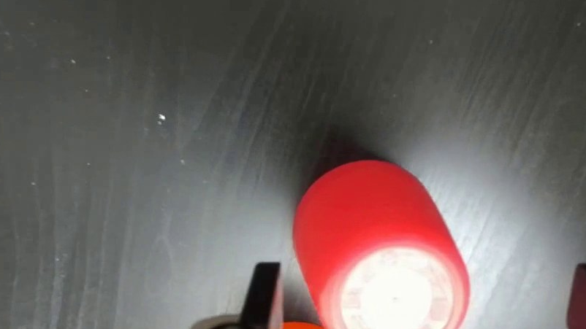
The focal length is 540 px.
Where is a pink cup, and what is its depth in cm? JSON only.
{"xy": [374, 213], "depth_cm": 20.3}
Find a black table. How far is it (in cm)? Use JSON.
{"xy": [71, 184], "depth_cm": 25.8}
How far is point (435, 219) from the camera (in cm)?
20.7
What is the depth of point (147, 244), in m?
0.27
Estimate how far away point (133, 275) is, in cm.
27.3
